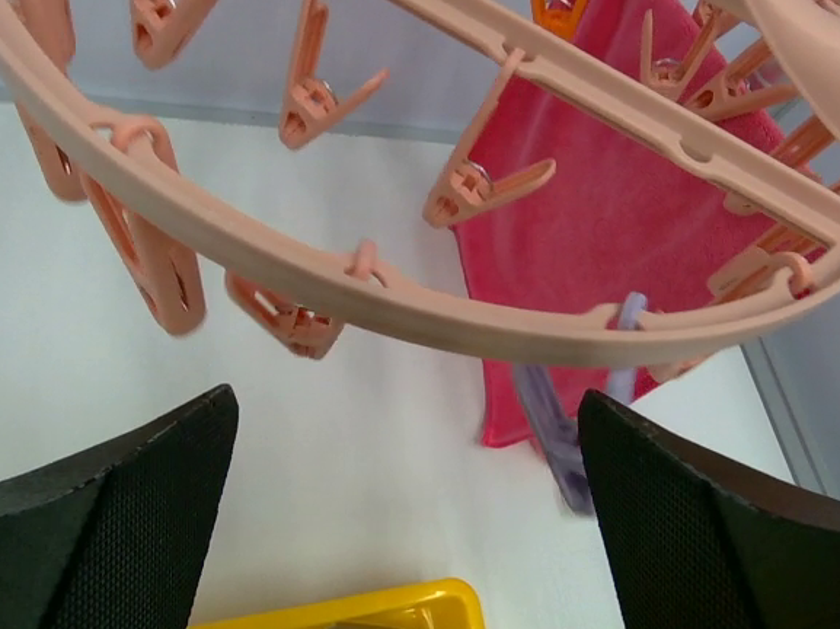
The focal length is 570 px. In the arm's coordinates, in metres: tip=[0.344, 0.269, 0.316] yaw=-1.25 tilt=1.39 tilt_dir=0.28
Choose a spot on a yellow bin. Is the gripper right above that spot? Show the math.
Yellow bin: pixel (440, 615)
Where the gripper would land: (317, 558)
Gap right in the image ≈ 0.083 m
Gap up in the image ≈ -0.036 m
Image right, in the arm's axes = (cos(yaw), sin(yaw)) = (cos(-1.25), sin(-1.25)) = (0.315, -0.949)
Image up, in the arm's axes = (-sin(yaw), cos(yaw)) = (0.949, 0.315)
Move = gap right × image right + gap up × image up = 0.083 × (0.315, -0.949) + (-0.036) × (0.949, 0.315) = (-0.008, -0.090) m
Target = tip + move = (0.344, 0.269) + (-0.008, -0.090) = (0.336, 0.179) m
Distance to move = √((-0.008)² + (-0.090)²) = 0.090 m
Lined up (within 0.02 m)? 0.090 ≥ 0.02, so no
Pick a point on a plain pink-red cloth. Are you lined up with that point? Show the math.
Plain pink-red cloth: pixel (622, 224)
Where the gripper would land: (317, 558)
Gap right in the image ≈ 0.168 m
Gap up in the image ≈ 0.188 m
Image right, in the arm's axes = (cos(yaw), sin(yaw)) = (cos(-1.25), sin(-1.25)) = (0.315, -0.949)
Image up, in the arm's axes = (-sin(yaw), cos(yaw)) = (0.949, 0.315)
Move = gap right × image right + gap up × image up = 0.168 × (0.315, -0.949) + 0.188 × (0.949, 0.315) = (0.231, -0.100) m
Target = tip + move = (0.344, 0.269) + (0.231, -0.100) = (0.575, 0.169) m
Distance to move = √(0.231² + (-0.100)²) = 0.252 m
Lined up (within 0.02 m)? 0.252 ≥ 0.02, so no
